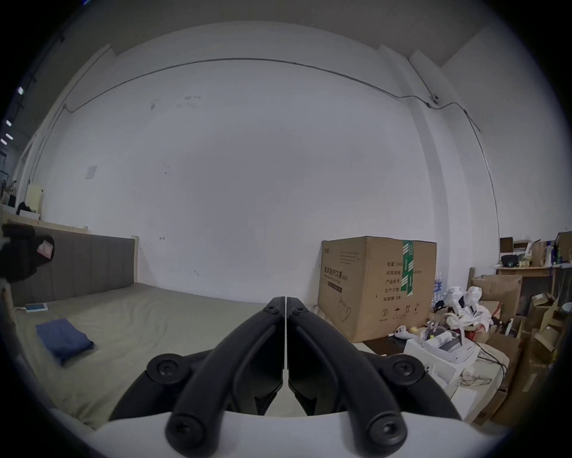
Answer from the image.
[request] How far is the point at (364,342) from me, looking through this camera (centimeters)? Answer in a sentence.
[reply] Seen from the camera, the point at (364,342) lies at a depth of 61.0 centimeters.
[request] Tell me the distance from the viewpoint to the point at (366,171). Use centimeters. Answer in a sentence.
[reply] The distance between the lens and the point at (366,171) is 141.3 centimeters.
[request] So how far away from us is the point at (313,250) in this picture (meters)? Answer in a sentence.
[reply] The point at (313,250) sits 1.269 meters from the camera.
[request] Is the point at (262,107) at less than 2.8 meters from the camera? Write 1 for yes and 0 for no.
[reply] 1
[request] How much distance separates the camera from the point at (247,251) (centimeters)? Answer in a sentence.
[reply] The point at (247,251) is at a depth of 120.1 centimeters.
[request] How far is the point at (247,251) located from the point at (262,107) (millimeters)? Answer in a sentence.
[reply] The straight-line distance between the point at (247,251) and the point at (262,107) is 1327 millimeters.
